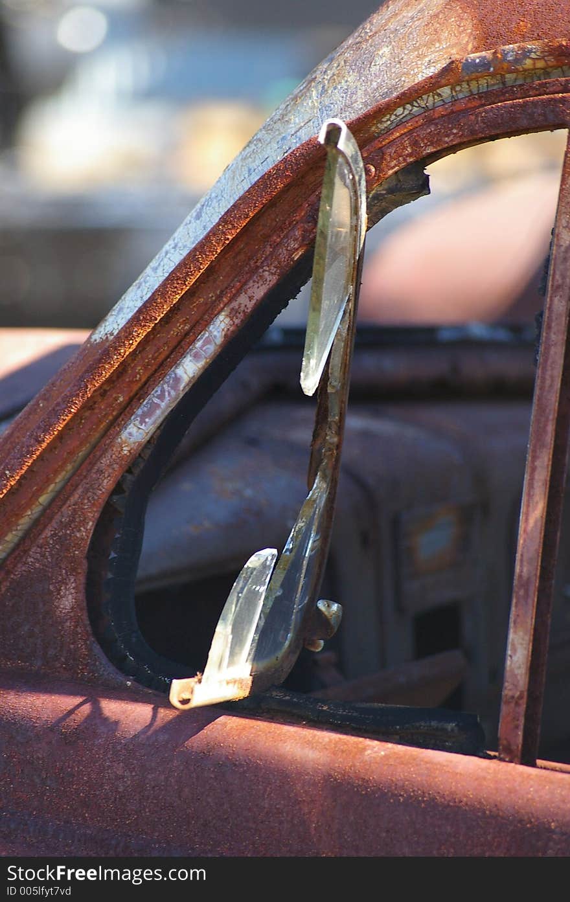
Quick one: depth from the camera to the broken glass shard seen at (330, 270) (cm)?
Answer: 93.8 cm
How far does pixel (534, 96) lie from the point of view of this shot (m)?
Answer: 0.925 m
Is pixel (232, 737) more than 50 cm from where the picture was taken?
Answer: Yes
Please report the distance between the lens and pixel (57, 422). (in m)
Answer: 1.035 m
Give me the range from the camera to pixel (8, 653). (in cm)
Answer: 106.6 cm
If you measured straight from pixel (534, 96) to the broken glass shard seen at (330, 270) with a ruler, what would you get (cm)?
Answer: 15.5 cm
